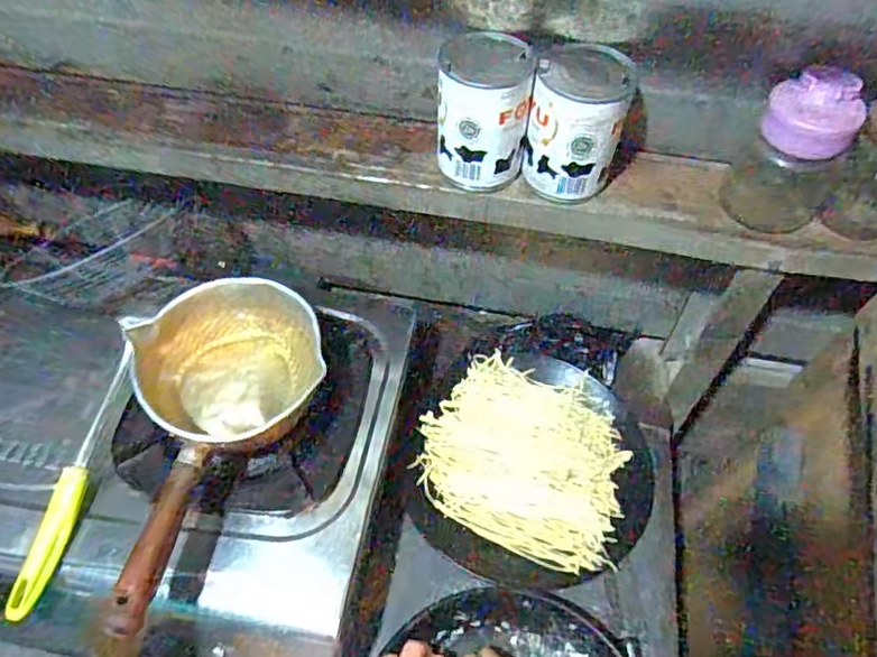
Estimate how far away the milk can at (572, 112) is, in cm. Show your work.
Edge pixels: (594, 43), (561, 202)
Physical size ≈ 13.0 cm
Size in pixels = sqrt((594 - 561)^2 + (202 - 43)^2) = 162 px
Focal length ≈ 640 px
Distance = focal length * physical size / size in pixels = 640 * 13.0 / 162 = 51.4 cm
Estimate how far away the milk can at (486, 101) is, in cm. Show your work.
Edge pixels: (488, 30), (482, 191)
Physical size ≈ 13.1 cm
Size in pixels = sqrt((488 - 482)^2 + (191 - 30)^2) = 161 px
Distance = focal length * physical size / size in pixels = 640 * 13.1 / 161 = 52.1 cm
